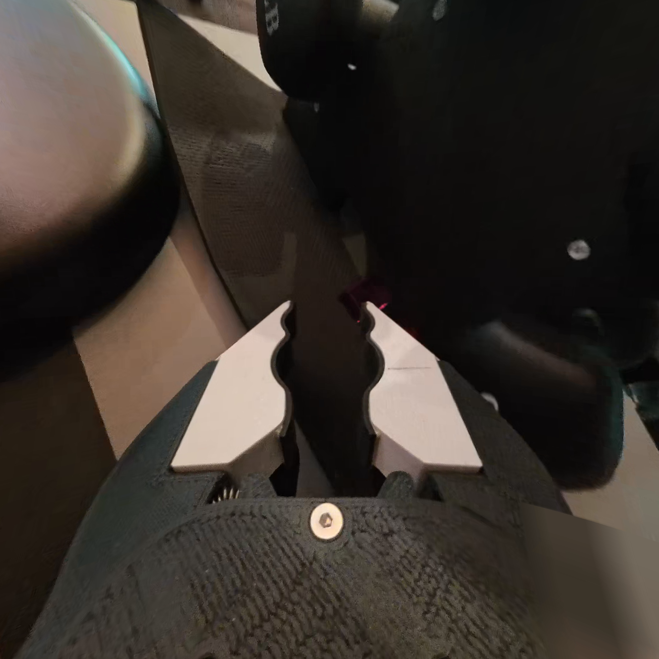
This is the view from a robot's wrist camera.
Could you estimate how far the surface at (123, 552) is from the camera (m)?
0.050
Am I right that the surface at (369, 227) is closer to the camera than the surface at (512, 611), or not? Return a boolean.
false
which of the surface at (252, 59) and the surface at (114, 405) does the camera see from farther away
surface at (252, 59)
Does the surface at (452, 110) sit beyond the 0.24 metres mark from the camera? Return a boolean.
false
